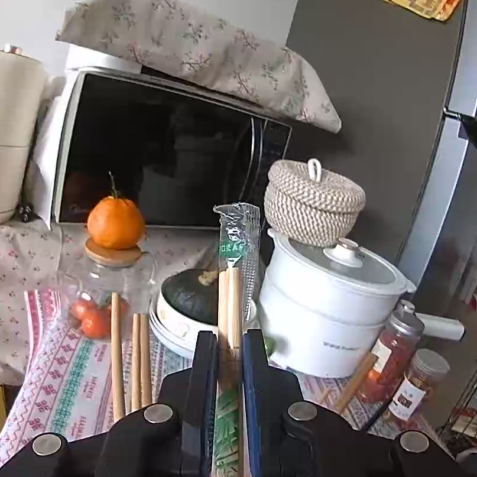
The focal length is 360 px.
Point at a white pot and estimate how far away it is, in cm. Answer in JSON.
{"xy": [325, 302], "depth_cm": 50.3}
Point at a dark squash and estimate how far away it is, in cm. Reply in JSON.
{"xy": [190, 291], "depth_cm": 51.6}
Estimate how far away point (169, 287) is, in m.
0.530
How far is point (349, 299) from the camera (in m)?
0.493
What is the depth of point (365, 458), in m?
0.064
